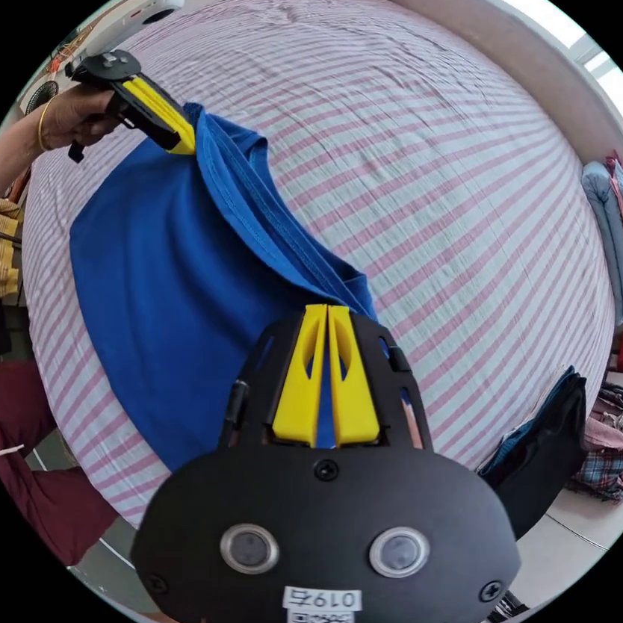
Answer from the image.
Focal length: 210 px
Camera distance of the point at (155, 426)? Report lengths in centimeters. 23.3 cm.
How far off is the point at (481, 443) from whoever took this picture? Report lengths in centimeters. 25.8 cm.
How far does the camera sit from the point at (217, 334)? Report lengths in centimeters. 24.2 cm.
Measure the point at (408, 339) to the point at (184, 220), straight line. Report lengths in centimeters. 35.2 cm.
